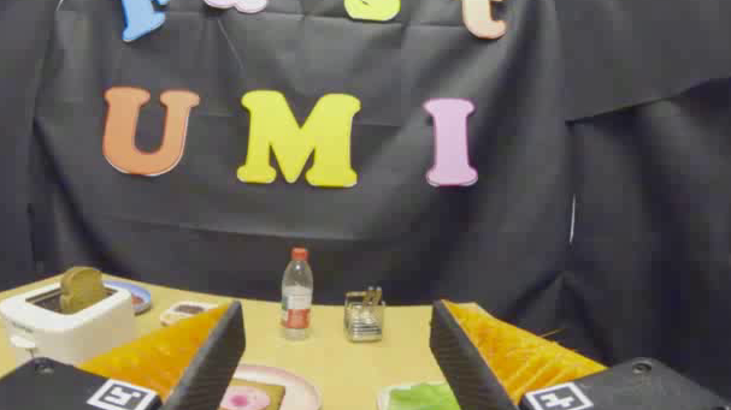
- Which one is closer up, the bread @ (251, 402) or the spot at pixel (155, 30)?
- The bread @ (251, 402)
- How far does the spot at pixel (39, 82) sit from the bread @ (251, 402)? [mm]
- 1258 mm
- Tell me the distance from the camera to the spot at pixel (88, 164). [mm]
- 980 mm
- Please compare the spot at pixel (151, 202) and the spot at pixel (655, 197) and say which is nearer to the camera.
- The spot at pixel (655, 197)
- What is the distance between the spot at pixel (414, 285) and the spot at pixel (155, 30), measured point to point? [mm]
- 1270 mm
